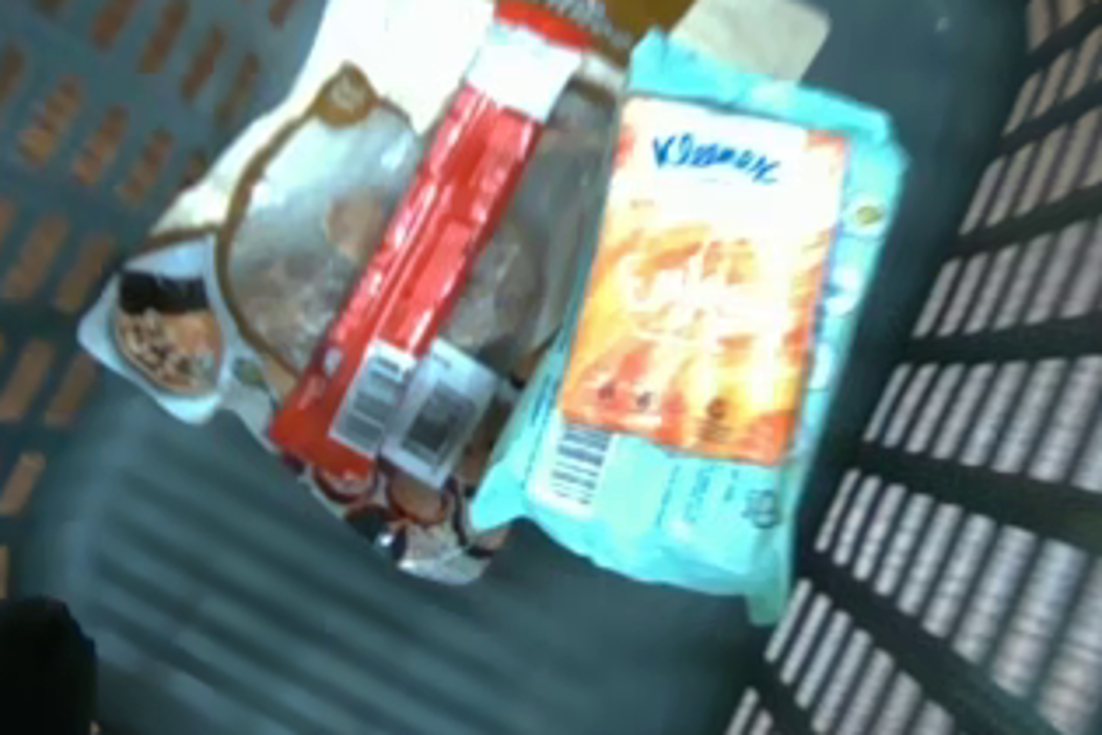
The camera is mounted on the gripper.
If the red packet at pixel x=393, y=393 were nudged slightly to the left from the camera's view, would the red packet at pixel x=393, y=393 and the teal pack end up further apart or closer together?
further apart

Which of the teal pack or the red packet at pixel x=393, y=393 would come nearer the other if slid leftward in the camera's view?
the teal pack

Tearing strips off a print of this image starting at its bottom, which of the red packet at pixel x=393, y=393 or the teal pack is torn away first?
the teal pack

